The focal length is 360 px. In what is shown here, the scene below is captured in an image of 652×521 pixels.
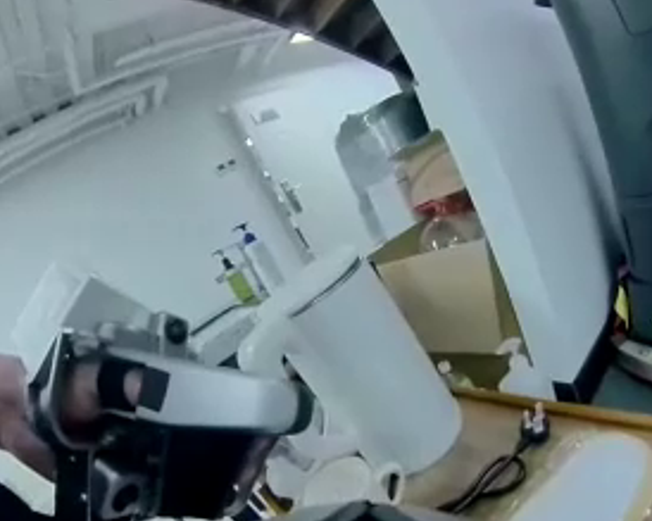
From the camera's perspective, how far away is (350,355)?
0.354 metres

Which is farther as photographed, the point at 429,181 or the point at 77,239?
the point at 77,239

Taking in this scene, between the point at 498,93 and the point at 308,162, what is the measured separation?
122.35 inches

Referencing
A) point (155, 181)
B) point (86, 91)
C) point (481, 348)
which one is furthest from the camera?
point (155, 181)

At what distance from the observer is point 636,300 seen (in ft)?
1.963

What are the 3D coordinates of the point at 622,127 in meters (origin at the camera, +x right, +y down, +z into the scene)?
(0.505, -0.262, 0.510)

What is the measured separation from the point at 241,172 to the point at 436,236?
8.335ft

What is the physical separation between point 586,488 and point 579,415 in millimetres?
104

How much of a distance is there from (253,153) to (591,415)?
11.508 ft

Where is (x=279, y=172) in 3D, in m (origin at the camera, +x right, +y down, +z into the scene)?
(-0.447, -0.843, 3.512)

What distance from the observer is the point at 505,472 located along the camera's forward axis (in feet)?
0.969

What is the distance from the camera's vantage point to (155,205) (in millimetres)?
3030

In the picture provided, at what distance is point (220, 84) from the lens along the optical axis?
340.7 centimetres

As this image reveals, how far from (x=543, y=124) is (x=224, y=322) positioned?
1042 mm

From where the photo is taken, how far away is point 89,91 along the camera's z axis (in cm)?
242.2

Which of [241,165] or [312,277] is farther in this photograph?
[241,165]

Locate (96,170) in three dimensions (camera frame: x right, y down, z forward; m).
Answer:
(-1.915, -0.804, 2.868)

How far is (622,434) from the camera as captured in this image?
240mm

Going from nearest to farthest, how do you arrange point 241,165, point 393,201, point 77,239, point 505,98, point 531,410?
point 531,410
point 505,98
point 393,201
point 77,239
point 241,165

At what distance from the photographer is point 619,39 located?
44.6cm

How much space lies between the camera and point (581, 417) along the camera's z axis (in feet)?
0.945

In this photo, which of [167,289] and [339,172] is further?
[339,172]

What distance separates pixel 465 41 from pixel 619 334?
0.733m
